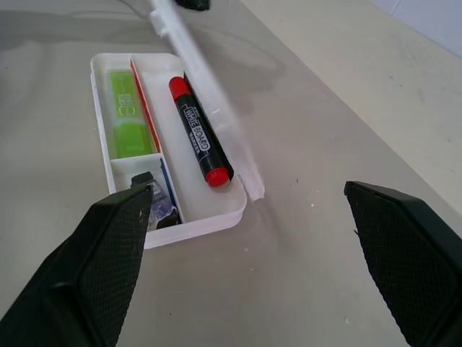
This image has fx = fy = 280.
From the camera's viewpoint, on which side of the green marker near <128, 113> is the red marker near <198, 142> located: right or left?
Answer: right
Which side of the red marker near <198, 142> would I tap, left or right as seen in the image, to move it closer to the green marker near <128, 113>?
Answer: right
